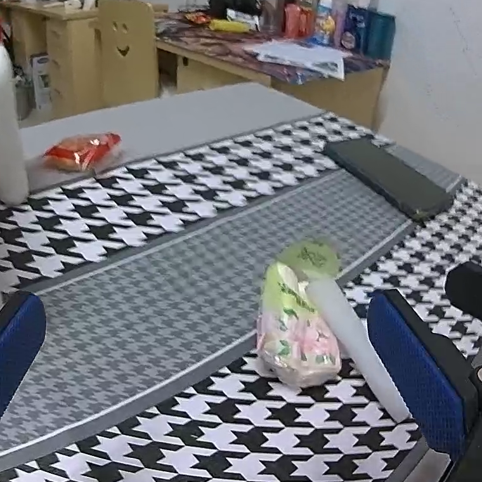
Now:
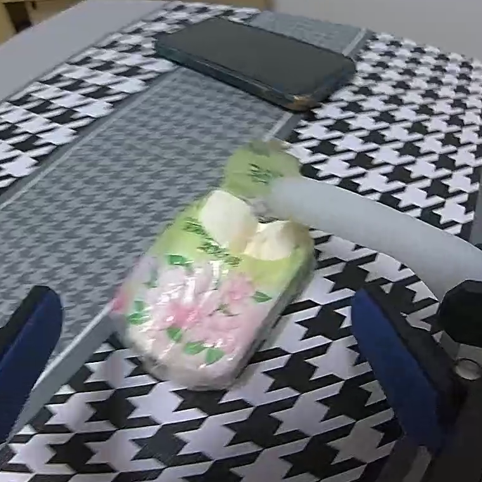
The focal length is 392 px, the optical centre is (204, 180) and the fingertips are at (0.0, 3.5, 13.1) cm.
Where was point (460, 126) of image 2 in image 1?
out of view
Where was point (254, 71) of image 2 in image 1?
[393, 188]
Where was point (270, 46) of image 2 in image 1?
[402, 172]
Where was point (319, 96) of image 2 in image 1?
[429, 214]
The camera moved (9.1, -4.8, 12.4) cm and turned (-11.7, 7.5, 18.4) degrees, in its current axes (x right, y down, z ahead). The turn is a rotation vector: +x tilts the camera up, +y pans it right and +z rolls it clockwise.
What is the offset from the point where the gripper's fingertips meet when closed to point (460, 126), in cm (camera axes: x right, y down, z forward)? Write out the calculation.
In image 1: out of view, so can't triangulate
Depth by eye ~ 20.6 cm
Right of the camera ~ 16.1 cm
Down from the camera ~ -3.4 cm
Offset = (right, down, depth) - fingertips = (16.1, -3.4, 20.6) - (0.0, 3.5, 13.1) = (16.1, -6.9, 7.5) cm
If I closed now, would that point be between the fingertips? no
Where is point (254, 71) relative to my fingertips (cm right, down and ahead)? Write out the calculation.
In image 1: (393, 188)
Lens distortion: too large to triangulate
Depth by eye ~ 25.0 cm
Right of the camera ~ 3.3 cm
Down from the camera ~ -7.1 cm
Offset = (right, down, depth) - fingertips = (3.3, -7.1, 25.0) - (0.0, 3.5, 13.1) = (3.3, -10.6, 11.9) cm
If I closed now, would that point be between the fingertips? no
